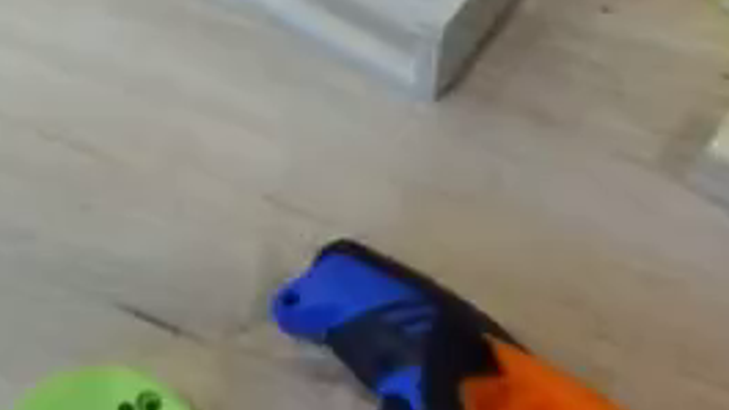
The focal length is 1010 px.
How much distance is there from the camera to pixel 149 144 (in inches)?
16.66

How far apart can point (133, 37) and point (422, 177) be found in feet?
0.468

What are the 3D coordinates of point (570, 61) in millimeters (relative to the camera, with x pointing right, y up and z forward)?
(82, 58, 438)

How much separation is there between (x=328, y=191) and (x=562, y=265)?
94 millimetres

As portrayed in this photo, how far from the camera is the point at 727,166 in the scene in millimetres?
393

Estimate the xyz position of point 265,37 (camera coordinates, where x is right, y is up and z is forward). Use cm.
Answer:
(-4.4, 7.3, 44.4)

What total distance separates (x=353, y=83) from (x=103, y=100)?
0.354 feet

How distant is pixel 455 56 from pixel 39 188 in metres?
0.180

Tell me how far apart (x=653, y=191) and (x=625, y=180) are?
1.1 centimetres

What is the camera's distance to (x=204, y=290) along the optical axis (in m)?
0.398

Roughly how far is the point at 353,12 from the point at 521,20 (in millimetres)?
70

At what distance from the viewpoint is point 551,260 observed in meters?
0.405

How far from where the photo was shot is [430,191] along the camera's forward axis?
0.416 meters

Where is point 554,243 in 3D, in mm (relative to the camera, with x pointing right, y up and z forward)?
(71, -15, 407)

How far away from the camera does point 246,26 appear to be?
446 millimetres

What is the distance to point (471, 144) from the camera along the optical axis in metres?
0.423

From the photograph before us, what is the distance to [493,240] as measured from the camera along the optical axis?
407mm

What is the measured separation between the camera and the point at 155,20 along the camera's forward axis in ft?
1.467
